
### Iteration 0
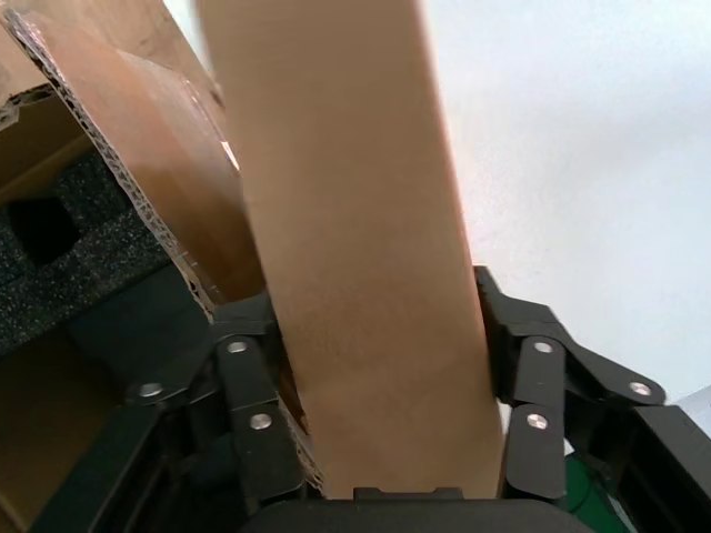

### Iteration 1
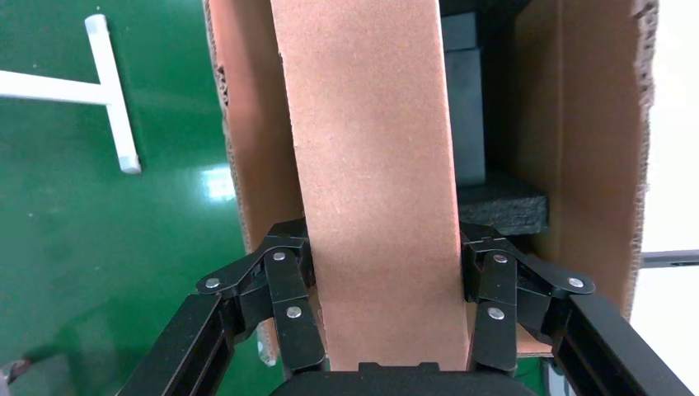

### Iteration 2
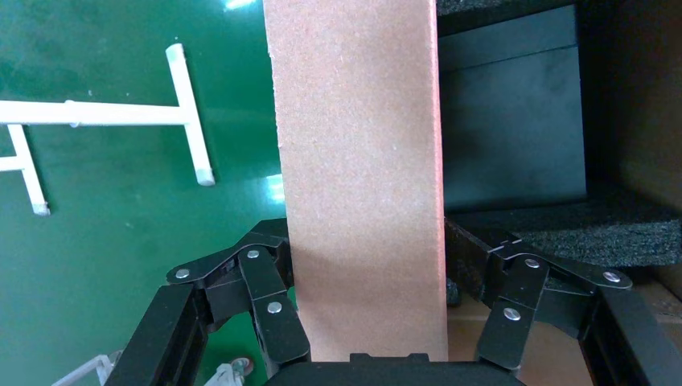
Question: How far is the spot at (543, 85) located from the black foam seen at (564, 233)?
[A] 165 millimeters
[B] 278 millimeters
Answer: A

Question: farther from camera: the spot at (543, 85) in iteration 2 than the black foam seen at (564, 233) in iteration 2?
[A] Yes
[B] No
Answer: A

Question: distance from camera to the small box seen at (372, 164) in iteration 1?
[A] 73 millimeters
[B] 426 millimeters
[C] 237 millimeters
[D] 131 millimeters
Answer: D

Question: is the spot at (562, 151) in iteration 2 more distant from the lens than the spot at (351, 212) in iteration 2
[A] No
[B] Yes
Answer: B

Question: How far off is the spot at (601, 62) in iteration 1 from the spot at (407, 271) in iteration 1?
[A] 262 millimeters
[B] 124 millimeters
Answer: A

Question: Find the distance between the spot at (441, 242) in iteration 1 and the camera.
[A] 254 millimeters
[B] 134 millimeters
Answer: B

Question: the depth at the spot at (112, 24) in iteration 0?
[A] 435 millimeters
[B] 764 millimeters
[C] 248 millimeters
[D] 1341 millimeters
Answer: B

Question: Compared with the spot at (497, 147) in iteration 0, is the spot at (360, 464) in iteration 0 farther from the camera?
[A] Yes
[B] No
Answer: B

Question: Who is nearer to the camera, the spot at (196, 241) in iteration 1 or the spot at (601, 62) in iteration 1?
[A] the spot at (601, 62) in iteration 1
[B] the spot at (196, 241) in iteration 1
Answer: A

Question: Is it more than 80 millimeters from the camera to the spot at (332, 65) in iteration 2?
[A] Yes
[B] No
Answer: A

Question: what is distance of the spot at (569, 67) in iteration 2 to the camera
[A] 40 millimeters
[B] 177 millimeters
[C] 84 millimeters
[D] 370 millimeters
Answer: D

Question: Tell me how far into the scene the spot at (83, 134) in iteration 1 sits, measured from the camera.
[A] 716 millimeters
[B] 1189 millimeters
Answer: B

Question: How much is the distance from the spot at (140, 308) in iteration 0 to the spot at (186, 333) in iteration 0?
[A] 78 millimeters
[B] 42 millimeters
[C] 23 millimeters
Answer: B

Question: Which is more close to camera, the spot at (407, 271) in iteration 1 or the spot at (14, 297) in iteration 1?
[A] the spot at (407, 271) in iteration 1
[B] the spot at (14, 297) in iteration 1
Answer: A

